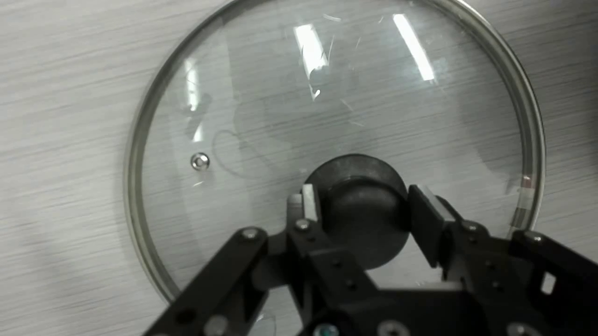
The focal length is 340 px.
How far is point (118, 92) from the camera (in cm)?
20.1
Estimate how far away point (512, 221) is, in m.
0.235
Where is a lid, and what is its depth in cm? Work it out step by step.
Location: (302, 82)
Opposite edges: (126, 165), (530, 87)
Size in the image = sqrt((530 - 126)**2 + (165 - 87)**2) = 411 px
Physical size ~ 24.2 cm
Distance = focal length * physical size / size in the image = 340 * 24.2 / 411 = 20.0 cm
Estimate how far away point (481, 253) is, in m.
0.103
